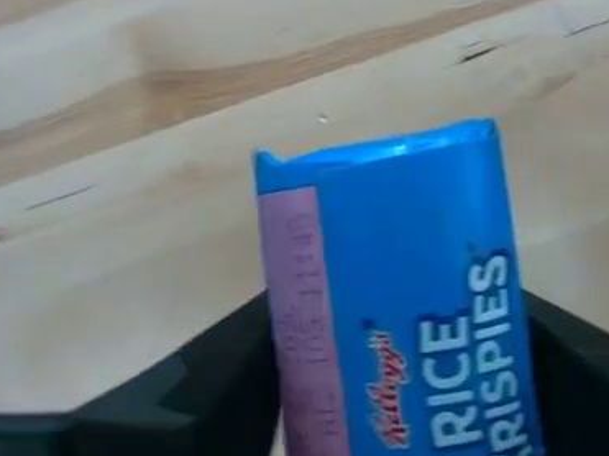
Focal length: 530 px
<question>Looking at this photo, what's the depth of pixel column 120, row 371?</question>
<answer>Approx. 0.213 m.</answer>
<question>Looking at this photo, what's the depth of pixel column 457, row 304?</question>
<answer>Approx. 0.078 m.</answer>
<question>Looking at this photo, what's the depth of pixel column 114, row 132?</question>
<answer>Approx. 0.212 m.</answer>
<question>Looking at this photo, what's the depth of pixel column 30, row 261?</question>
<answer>Approx. 0.215 m.</answer>
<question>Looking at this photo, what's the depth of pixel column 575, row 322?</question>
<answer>Approx. 0.085 m.</answer>
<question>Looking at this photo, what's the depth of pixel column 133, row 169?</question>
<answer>Approx. 0.211 m.</answer>
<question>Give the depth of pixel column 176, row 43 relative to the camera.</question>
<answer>Approx. 0.209 m.</answer>
